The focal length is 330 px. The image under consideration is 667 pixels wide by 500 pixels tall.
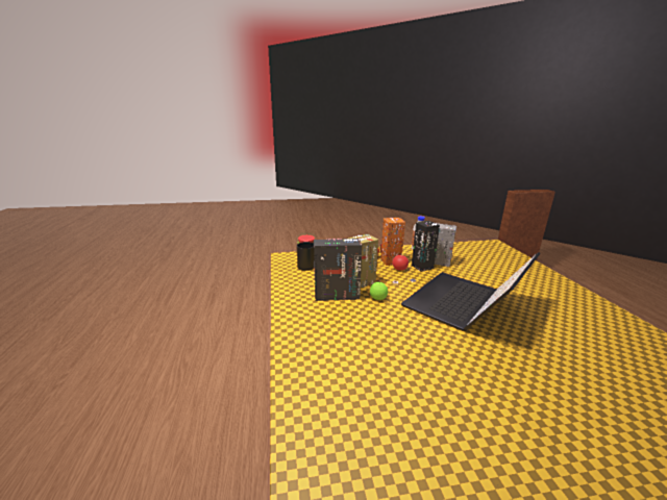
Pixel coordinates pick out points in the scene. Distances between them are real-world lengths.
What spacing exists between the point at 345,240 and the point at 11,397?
1.980 m

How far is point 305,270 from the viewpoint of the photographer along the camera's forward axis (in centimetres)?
135.5

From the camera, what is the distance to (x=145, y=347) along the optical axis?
6.793ft

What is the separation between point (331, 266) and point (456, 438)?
1.959 ft

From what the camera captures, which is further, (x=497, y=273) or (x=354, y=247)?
(x=497, y=273)

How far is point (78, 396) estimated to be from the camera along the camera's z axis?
67.27 inches

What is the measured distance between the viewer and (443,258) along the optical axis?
1.403 m

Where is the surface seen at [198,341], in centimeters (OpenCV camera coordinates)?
(-88.0, 59.5, 213.2)

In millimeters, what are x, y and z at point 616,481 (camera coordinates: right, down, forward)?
(503, 412, 581)

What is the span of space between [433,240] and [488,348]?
51.7cm

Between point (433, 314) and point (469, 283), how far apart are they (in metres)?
0.283

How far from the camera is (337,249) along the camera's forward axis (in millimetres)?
1068

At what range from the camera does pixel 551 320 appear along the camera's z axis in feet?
3.416

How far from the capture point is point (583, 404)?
73.7 centimetres

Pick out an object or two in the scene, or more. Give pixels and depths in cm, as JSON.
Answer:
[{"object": "laptop", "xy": [460, 298], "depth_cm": 113.7}, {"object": "box", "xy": [392, 240], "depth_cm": 136.8}]

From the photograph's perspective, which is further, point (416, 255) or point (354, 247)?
point (416, 255)

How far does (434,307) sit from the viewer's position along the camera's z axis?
3.542ft

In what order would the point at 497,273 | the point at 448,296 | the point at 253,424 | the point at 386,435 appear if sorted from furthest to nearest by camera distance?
the point at 253,424, the point at 497,273, the point at 448,296, the point at 386,435
